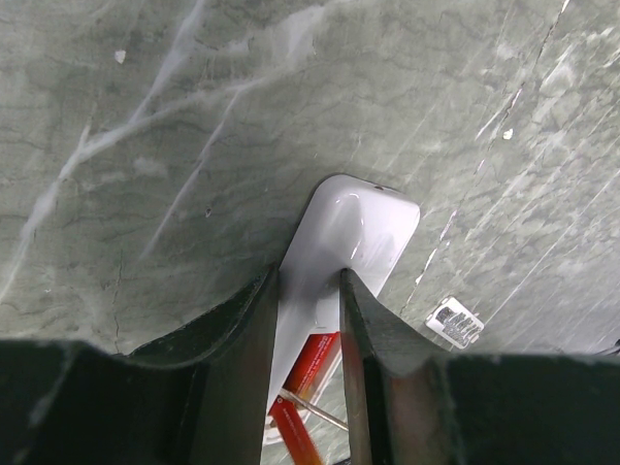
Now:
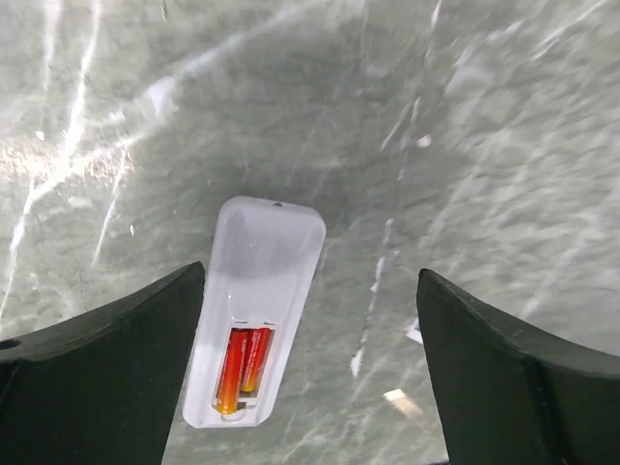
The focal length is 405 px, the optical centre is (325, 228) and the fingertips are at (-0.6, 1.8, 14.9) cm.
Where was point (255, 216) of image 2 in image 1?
[369, 203]
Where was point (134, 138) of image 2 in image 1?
[250, 84]
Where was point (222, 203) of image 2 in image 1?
[320, 182]
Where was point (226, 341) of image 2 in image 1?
[300, 348]
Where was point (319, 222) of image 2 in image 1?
[417, 213]
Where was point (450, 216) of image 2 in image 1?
[496, 210]
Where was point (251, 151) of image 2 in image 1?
[370, 121]
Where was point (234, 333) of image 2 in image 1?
[310, 340]
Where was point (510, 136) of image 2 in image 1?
[562, 138]
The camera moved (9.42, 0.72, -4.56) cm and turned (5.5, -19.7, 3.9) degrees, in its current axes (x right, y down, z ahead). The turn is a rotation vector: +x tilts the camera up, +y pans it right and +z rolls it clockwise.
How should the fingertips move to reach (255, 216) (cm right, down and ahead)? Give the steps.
In image 1: (369, 203)
Lens distortion: small
With the camera's turn undone = (369, 203) rotated by (-5.5, 19.7, -3.9) degrees = (521, 233)
Disparity in x = 521 − 255 = 266 px
Pixels from centre = 521 − 325 = 196 px
Depth = (focal length × move right − pixels from centre × move ahead) / disparity = (405 × 9.42 − 196 × (-4.56)) / 266 = (3815.1 − (-893.76)) / 266 = 4708.86 / 266 = 17.7 cm
Right of the camera = (x − centre x) × depth / focal length = (255 − 325) × 17.7 / 405 = -3.1 cm
Down from the camera = (y − centre y) × depth / focal length = (216 − 228) × 17.7 / 405 = -0.5 cm
From the fingertips = (right, down, depth) − fingertips = (-3.1, -0.5, 17.7) − (-0.6, 1.8, 14.9) = (-2.5, -2.3, 2.8) cm
Between the fingers? no
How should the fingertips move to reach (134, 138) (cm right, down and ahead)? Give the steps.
In image 1: (250, 84)
Lens distortion: small
With the camera's turn undone = (250, 84) rotated by (-5.5, 19.7, -3.9) degrees = (383, 128)
Disparity in x = 383 − 134 = 249 px
Pixels from centre = 383 − 325 = 58 px
Depth = (focal length × move right − pixels from centre × move ahead) / disparity = (405 × 9.42 − 58 × (-4.56)) / 249 = (3815.1 − (-264.48)) / 249 = 4079.58 / 249 = 16.4 cm
Right of the camera = (x − centre x) × depth / focal length = (134 − 325) × 16.4 / 405 = -7.7 cm
Down from the camera = (y − centre y) × depth / focal length = (138 − 228) × 16.4 / 405 = -3.6 cm
From the fingertips = (right, down, depth) − fingertips = (-7.7, -3.6, 16.4) − (-0.6, 1.8, 14.9) = (-7.1, -5.4, 1.5) cm
Between the fingers? no
